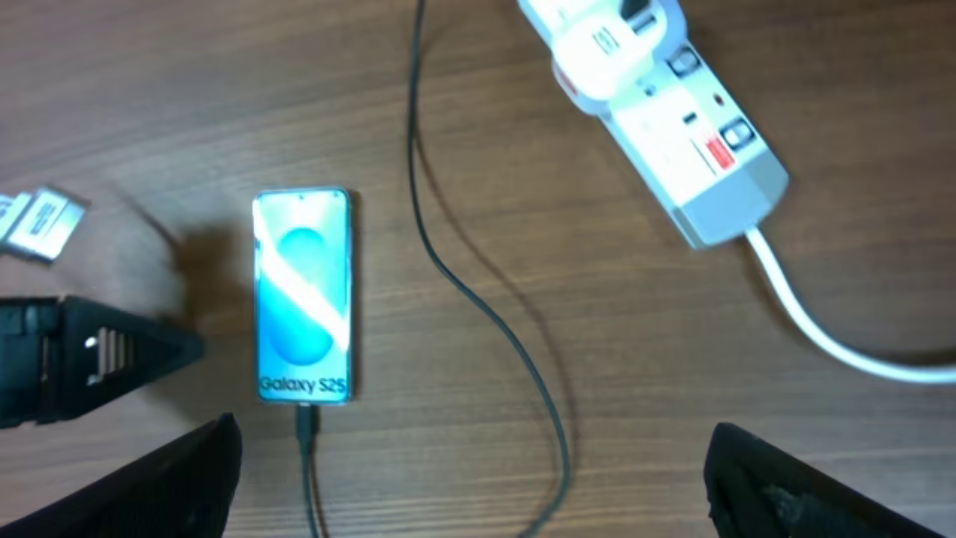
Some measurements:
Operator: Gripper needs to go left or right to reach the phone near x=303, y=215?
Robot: left
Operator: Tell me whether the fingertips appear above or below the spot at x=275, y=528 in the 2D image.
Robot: above
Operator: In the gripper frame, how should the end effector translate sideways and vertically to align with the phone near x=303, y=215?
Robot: 4.7in left; 1.4in down
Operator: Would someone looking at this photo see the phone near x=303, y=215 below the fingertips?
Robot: no
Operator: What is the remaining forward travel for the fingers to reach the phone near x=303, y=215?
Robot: 9.7in
